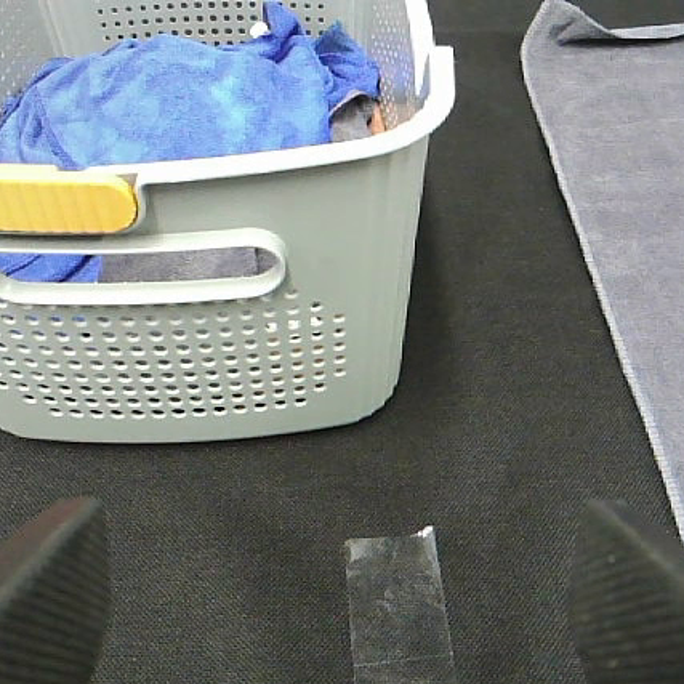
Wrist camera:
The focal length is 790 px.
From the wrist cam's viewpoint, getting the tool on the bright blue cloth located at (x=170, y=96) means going up.
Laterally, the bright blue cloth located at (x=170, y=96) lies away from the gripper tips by 99 mm left.
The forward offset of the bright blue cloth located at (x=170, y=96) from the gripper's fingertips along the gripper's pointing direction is 404 mm.
